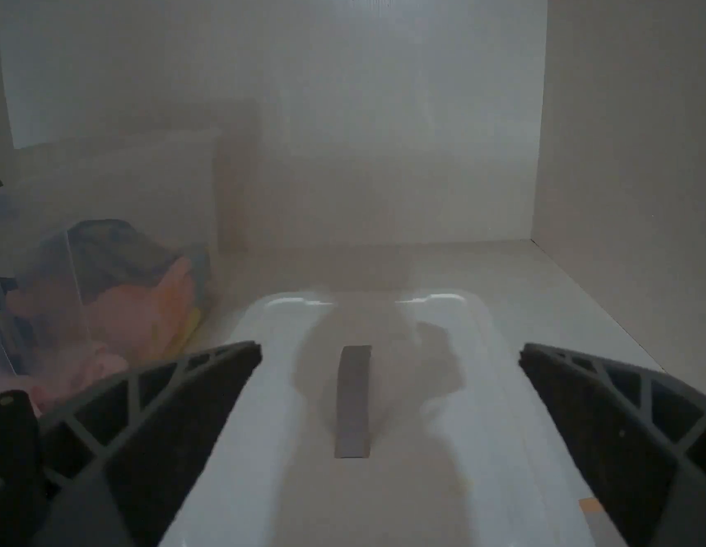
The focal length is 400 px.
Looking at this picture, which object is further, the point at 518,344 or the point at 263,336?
the point at 263,336

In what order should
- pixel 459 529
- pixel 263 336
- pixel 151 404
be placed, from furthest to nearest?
pixel 263 336, pixel 459 529, pixel 151 404

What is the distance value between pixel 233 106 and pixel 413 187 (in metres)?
0.334

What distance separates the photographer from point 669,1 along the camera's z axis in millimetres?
286

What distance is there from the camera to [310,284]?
1.944 feet

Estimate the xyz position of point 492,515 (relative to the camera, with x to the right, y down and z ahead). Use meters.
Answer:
(0.087, 0.156, 0.244)

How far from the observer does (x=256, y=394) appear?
14.58 inches

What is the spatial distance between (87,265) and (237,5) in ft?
1.641

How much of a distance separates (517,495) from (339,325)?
26.3 centimetres

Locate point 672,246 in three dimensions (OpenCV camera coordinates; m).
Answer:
(0.309, -0.022, 0.340)

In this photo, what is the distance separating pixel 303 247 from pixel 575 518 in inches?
23.43

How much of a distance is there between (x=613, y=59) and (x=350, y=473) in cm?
51.2

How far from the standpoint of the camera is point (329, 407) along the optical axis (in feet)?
1.148

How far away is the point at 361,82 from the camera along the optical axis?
24.45 inches

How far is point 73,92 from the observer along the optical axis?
0.644 m

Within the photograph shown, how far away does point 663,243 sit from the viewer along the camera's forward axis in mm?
352

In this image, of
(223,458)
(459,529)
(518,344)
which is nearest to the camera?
(459,529)

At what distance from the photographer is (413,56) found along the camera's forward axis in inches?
23.60

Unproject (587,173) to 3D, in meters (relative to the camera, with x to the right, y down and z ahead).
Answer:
(0.315, -0.132, 0.493)

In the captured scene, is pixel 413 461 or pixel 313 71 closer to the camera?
pixel 413 461

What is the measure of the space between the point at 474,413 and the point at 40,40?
883 millimetres

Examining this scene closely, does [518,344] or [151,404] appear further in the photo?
[518,344]

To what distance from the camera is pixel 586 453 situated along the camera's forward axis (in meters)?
0.077
